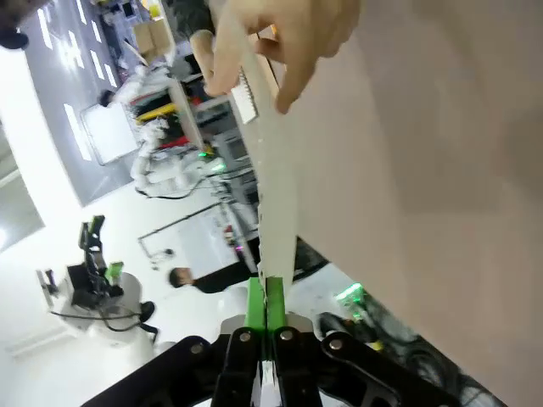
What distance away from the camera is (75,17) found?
3.67 metres

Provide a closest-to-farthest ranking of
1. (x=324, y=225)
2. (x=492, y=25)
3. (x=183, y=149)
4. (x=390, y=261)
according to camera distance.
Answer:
(x=492, y=25), (x=390, y=261), (x=324, y=225), (x=183, y=149)

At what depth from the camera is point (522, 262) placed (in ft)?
0.59

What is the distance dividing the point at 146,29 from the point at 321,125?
141.7 cm

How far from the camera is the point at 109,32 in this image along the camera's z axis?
410.2cm

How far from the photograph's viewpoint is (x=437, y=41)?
0.568ft

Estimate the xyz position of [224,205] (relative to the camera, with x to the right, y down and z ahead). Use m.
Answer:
(-0.417, -0.050, 2.704)

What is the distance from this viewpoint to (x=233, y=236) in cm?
283.5

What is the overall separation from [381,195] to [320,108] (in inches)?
5.44

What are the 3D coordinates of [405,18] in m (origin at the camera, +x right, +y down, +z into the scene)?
(0.102, -0.147, 0.186)

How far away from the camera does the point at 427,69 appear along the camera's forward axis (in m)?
0.20

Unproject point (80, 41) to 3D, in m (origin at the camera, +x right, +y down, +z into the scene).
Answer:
(-3.194, -2.828, 3.862)

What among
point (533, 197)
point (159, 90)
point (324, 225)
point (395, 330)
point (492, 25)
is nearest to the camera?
point (492, 25)

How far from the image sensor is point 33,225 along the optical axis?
3458mm

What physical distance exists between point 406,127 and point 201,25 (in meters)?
0.56

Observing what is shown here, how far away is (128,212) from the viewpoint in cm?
346.7

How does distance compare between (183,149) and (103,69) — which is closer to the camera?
(183,149)

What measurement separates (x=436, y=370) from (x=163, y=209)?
3.34 metres

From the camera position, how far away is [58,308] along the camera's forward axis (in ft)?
1.34

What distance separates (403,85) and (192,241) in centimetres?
301.3

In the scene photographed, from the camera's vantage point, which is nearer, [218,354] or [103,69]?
[218,354]

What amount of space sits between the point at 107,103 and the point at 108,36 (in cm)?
158.0

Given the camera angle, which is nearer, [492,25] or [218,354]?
[218,354]
